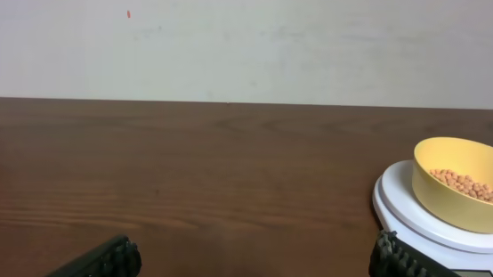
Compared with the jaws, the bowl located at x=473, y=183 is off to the right.
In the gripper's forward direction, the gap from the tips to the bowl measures 209 millimetres.
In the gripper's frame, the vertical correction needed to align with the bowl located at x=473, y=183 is 107 millimetres down.
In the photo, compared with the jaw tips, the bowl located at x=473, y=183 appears higher.
